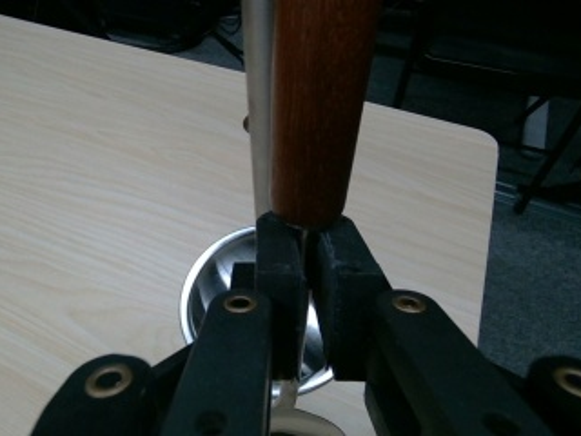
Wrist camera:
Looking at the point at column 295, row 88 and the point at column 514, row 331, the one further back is the point at column 514, row 331.
